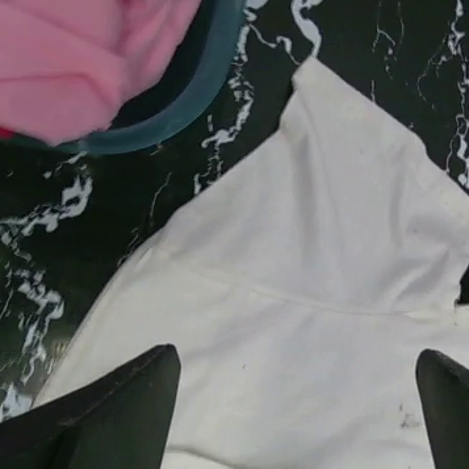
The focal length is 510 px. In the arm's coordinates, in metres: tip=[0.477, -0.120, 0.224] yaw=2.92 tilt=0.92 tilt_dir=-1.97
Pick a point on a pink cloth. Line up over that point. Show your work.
Pink cloth: at (41, 57)
Spot straight below the gripper: (229, 331)
Offset right in the image ≈ -0.102 m
Offset up in the image ≈ 0.136 m
Image right, in the arm's axes = (cos(yaw), sin(yaw)) = (cos(2.92), sin(2.92)) = (-0.976, 0.220)
Image up, in the arm's axes = (-sin(yaw), cos(yaw)) = (-0.220, -0.976)
Move = offset right × image right + offset up × image up = -0.102 × (-0.976, 0.220) + 0.136 × (-0.220, -0.976) = (0.070, -0.155) m
New position = tip + move = (0.477, -0.120) + (0.070, -0.155) = (0.547, -0.275) m
Distance to move = √(0.070² + (-0.155)²) = 0.170 m
Lined up before the move (within 0.02 m)? 0.170 ≥ 0.02, so no
